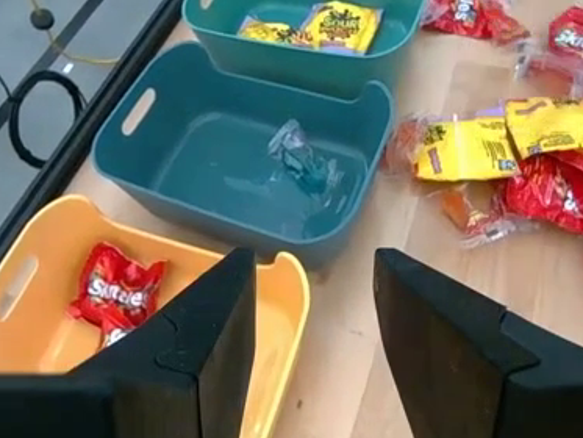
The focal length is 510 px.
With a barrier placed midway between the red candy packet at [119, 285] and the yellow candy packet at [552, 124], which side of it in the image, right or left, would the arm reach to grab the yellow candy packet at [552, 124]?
Right
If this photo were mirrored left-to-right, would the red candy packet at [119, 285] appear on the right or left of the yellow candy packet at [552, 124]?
Right
